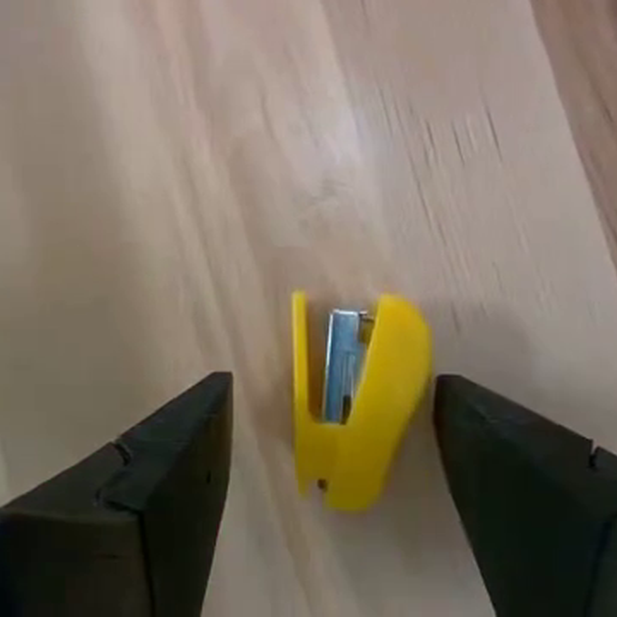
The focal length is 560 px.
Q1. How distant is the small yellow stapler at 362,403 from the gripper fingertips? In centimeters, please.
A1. 1.1 cm

